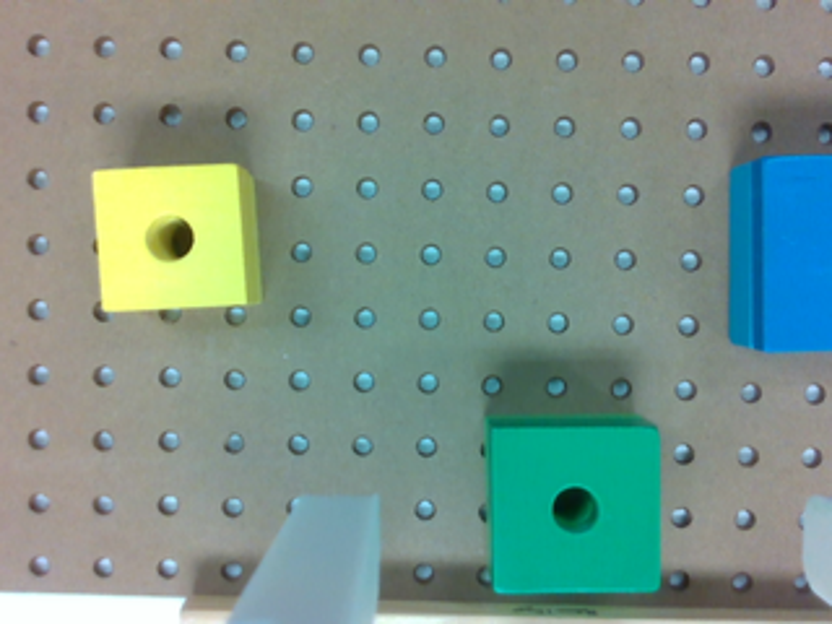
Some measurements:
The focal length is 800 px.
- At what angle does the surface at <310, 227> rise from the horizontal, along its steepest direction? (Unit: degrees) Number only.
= 0
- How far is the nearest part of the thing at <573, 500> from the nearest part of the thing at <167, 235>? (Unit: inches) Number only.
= 3.6
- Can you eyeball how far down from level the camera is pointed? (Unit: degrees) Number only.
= 87
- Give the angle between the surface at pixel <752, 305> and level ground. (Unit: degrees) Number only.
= 85
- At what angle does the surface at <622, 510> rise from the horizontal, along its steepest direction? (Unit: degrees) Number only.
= 2
